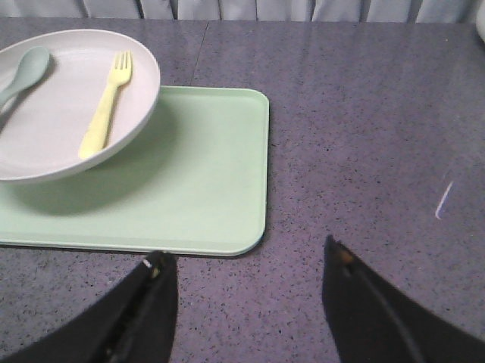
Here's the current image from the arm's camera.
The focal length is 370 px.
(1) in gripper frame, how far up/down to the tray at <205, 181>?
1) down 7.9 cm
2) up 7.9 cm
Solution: 1) down 7.9 cm
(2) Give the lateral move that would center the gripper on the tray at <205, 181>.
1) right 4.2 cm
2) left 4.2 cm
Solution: 2) left 4.2 cm
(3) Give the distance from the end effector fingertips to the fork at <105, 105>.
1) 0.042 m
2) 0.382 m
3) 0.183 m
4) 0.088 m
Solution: 2) 0.382 m
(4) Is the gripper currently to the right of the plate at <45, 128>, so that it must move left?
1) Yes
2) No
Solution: 1) Yes
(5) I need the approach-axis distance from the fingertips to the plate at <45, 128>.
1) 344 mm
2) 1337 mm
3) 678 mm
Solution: 1) 344 mm
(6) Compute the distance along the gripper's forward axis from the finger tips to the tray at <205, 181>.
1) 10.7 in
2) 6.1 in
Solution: 1) 10.7 in
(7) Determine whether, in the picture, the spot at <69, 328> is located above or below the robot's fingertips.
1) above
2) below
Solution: 2) below
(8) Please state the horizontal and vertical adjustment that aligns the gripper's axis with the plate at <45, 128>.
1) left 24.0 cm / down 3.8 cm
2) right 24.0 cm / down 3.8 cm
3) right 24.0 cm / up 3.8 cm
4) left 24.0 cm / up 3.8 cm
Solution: 1) left 24.0 cm / down 3.8 cm
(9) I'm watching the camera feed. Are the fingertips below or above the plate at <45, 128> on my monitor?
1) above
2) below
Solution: 2) below
